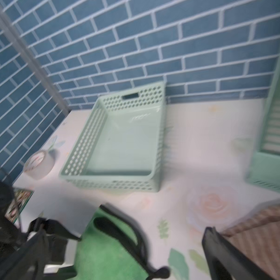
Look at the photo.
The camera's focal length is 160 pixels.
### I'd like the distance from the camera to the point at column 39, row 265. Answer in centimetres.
About 7.7 cm.

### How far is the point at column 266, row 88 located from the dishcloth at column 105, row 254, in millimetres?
About 555 mm.

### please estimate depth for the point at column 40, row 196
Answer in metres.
About 0.466 m.

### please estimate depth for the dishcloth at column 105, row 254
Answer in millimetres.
About 316 mm.

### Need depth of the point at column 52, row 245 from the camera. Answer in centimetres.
About 24.3 cm.

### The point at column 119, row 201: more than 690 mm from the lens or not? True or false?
False.

